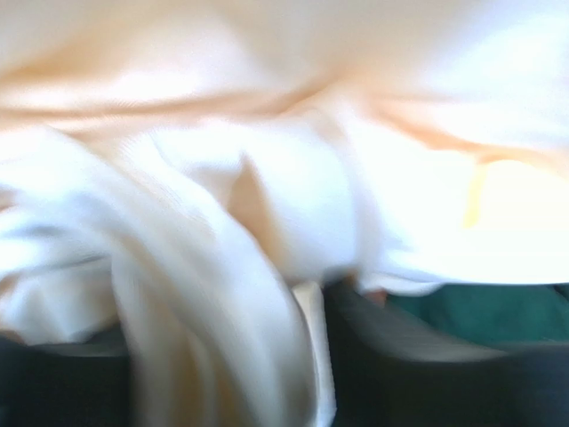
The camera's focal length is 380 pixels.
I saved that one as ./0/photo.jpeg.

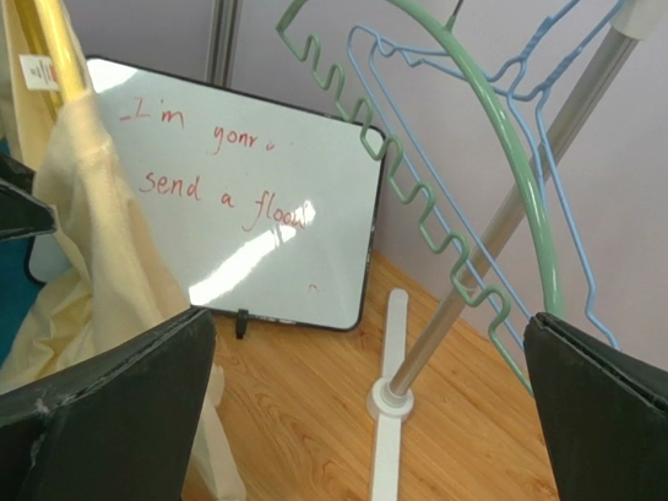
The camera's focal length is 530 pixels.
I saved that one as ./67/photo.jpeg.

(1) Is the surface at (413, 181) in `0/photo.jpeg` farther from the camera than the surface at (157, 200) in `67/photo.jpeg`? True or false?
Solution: false
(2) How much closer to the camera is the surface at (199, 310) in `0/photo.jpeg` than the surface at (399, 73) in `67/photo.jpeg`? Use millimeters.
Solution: 628 mm
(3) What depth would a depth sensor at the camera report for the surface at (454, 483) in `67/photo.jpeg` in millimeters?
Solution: about 631 mm
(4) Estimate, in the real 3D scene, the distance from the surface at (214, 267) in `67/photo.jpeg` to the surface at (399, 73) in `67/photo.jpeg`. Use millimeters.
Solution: about 363 mm
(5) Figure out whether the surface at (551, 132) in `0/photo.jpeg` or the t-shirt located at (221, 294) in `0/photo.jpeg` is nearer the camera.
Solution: the t-shirt located at (221, 294) in `0/photo.jpeg`
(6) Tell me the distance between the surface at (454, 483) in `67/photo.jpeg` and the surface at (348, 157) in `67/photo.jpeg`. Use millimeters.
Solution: about 453 mm
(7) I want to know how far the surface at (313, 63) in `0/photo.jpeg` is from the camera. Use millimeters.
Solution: about 133 mm
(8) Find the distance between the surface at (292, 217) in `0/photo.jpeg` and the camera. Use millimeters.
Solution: about 120 mm
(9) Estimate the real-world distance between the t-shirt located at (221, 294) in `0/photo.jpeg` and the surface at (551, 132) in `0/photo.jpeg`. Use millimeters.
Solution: about 130 mm
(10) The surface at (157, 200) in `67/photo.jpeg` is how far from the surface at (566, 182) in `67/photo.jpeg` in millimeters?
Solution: about 515 mm
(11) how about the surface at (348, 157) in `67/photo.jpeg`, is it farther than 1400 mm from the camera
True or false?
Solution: false
